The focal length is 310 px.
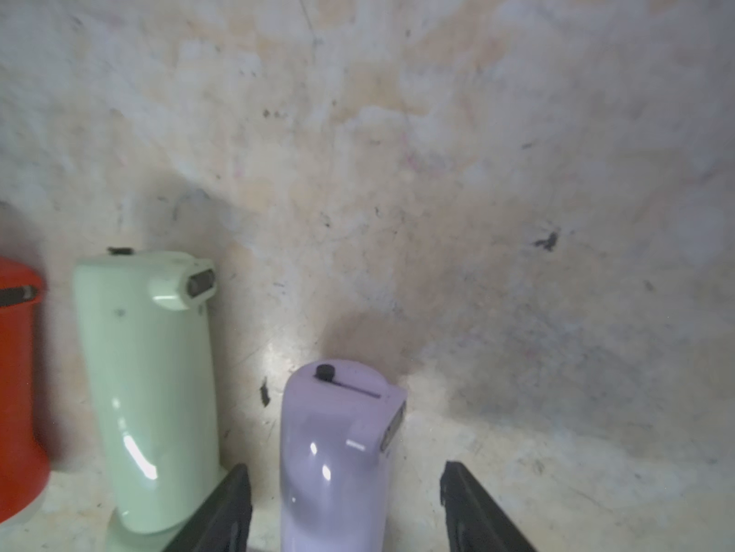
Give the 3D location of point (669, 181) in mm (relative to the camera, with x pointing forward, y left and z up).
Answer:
(86, -77, 22)

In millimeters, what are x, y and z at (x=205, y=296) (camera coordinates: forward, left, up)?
(100, 55, -7)

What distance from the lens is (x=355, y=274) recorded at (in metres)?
0.104

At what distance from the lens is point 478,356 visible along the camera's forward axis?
10.4cm

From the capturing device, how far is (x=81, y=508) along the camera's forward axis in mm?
157

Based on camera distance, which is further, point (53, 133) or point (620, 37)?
point (53, 133)

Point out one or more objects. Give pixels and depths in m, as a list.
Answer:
- purple flashlight (334,453): 0.081 m

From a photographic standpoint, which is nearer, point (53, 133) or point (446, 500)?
point (446, 500)

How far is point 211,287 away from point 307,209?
0.042 m

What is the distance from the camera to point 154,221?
0.363 ft

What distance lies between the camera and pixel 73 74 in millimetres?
103

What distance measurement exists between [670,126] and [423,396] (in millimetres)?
97

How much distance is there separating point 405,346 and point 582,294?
2.14 inches

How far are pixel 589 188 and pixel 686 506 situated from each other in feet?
0.343

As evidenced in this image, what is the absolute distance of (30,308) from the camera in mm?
121

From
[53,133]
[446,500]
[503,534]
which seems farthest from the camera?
[53,133]

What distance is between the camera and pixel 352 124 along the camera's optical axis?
94mm

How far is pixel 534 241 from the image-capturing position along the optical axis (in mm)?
93
